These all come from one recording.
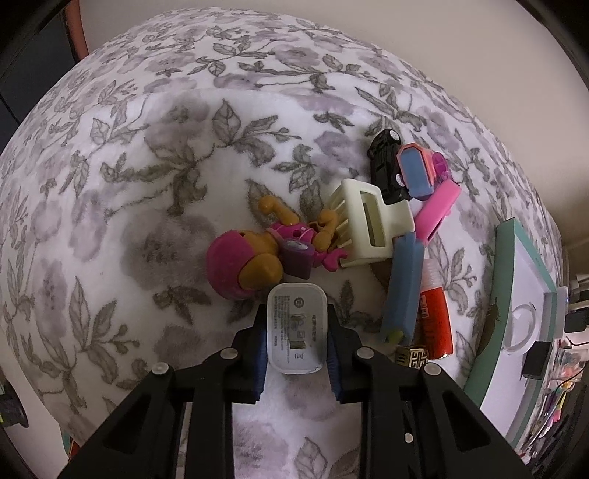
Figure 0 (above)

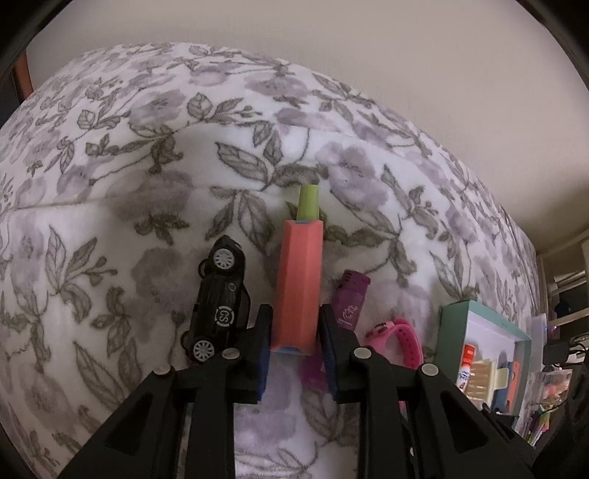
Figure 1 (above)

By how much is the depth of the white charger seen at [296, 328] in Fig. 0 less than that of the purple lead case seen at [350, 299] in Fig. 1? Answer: 0.041 meters.
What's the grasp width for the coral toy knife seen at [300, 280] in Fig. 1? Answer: Roughly 0.021 meters.
